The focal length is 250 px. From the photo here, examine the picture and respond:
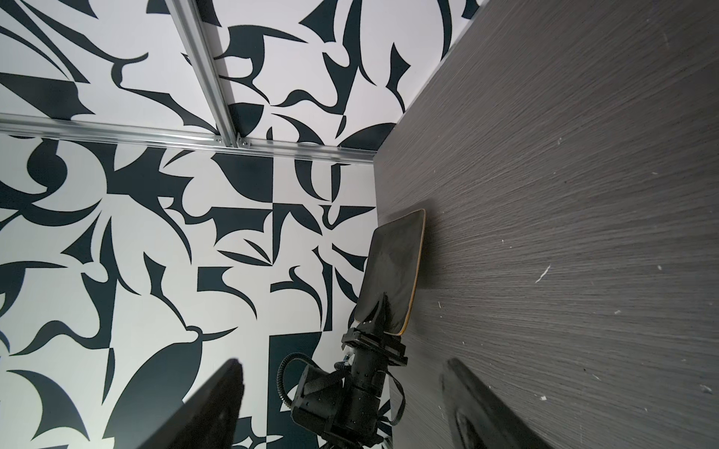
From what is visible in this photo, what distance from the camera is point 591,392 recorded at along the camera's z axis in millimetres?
215

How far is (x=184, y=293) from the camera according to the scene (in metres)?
0.605

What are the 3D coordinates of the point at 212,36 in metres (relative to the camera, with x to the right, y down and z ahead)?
(-0.213, -0.293, 0.412)

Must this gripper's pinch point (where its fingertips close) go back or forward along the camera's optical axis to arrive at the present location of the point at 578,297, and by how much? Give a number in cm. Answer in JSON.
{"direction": "forward", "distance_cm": 13.1}

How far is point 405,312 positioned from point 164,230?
59.4cm

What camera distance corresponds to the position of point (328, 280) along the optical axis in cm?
69.9

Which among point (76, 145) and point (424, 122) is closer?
point (424, 122)

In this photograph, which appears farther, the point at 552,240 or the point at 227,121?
the point at 227,121

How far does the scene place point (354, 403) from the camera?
35.7 centimetres

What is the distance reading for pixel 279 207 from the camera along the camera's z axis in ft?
2.309

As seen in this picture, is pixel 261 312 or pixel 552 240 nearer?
pixel 552 240

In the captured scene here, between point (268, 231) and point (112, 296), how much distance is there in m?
0.364

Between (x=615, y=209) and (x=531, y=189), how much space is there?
7.4 cm

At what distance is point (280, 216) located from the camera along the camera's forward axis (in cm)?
70.0

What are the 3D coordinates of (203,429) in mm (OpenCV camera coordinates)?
(-38, 52, 69)

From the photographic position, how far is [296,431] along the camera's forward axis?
23.89 inches

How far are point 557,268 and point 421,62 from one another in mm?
403

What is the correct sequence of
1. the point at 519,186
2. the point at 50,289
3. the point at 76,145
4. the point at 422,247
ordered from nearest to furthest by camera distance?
the point at 519,186 < the point at 422,247 < the point at 50,289 < the point at 76,145

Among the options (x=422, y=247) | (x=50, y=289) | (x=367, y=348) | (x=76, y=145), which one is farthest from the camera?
(x=76, y=145)

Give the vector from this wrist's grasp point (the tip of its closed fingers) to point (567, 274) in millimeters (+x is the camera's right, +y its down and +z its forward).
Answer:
(210, -10, 140)

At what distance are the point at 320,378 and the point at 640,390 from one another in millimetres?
322

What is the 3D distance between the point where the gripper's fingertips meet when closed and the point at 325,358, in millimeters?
625

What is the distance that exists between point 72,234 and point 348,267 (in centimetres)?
65.5

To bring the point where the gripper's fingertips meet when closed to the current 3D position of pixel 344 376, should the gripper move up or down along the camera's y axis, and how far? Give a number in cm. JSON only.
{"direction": "down", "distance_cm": 15.8}

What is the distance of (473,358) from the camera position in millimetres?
346

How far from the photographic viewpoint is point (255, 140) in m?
0.695

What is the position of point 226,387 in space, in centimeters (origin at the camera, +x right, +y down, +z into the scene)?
(-3.8, 4.8, 8.1)
